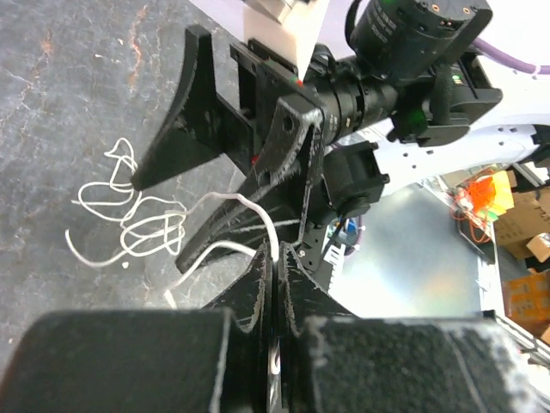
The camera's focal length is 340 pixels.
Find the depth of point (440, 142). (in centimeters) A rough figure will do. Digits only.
28

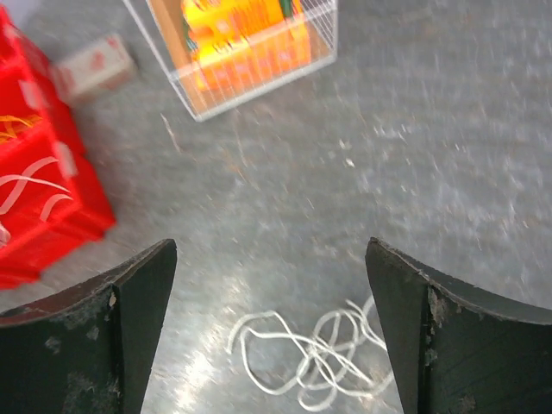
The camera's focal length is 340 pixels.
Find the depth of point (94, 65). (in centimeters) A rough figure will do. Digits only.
46

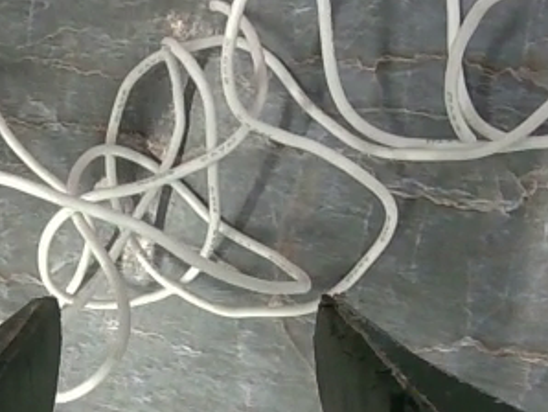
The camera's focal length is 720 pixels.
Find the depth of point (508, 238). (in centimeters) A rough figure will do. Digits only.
18

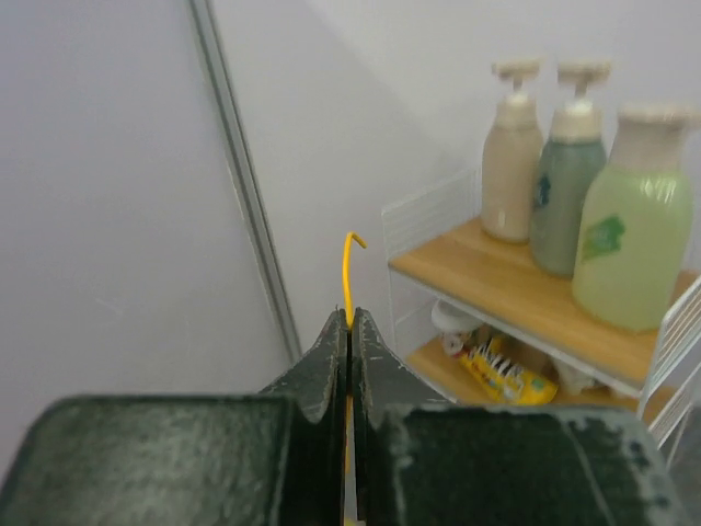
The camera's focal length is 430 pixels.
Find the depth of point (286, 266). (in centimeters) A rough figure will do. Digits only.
80

